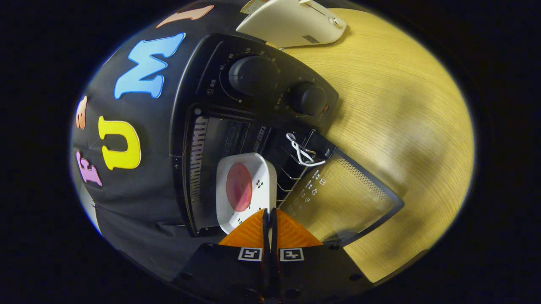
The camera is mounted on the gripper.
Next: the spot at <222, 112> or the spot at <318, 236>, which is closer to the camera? The spot at <222, 112>.
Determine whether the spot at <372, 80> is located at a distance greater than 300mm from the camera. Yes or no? No.
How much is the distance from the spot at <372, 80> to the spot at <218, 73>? 195mm.
